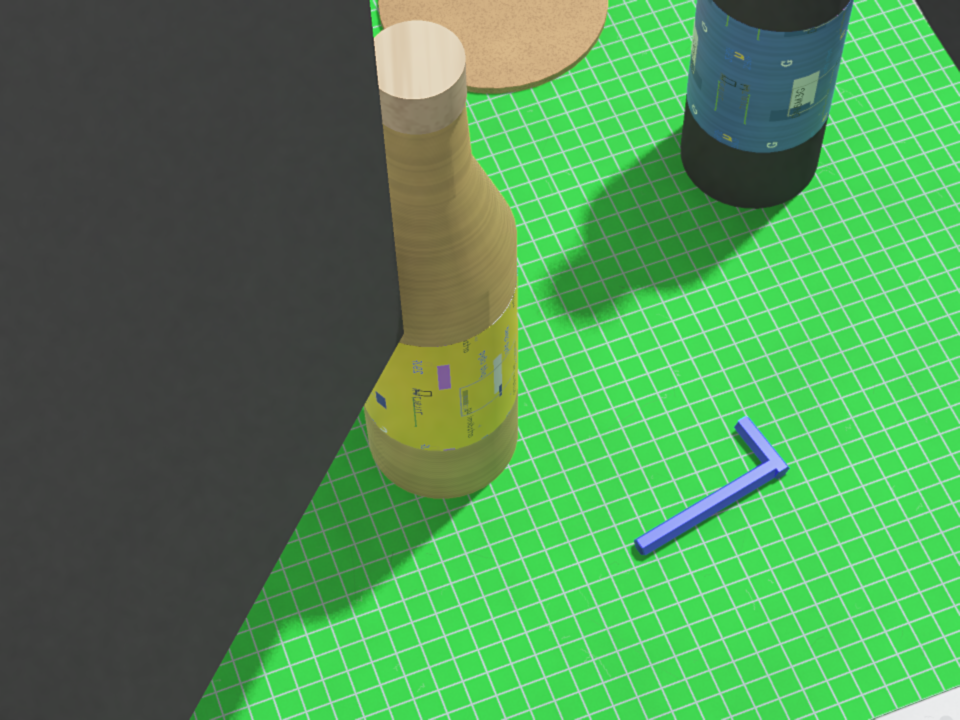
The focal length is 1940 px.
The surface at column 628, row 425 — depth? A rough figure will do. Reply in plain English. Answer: 78 cm from the camera.
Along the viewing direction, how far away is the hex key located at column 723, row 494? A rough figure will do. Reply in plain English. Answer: I'd estimate 75 cm.
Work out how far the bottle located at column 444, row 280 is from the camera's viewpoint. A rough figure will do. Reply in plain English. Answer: Looks like 64 cm.
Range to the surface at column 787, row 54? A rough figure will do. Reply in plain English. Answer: Approximately 74 cm.
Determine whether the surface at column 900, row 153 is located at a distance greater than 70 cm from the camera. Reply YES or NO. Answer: YES
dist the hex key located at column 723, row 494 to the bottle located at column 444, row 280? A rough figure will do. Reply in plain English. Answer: The distance is about 18 cm.
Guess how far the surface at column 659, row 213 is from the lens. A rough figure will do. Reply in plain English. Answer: That's 83 cm.
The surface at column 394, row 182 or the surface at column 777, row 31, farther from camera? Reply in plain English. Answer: The surface at column 777, row 31 is the farther one.
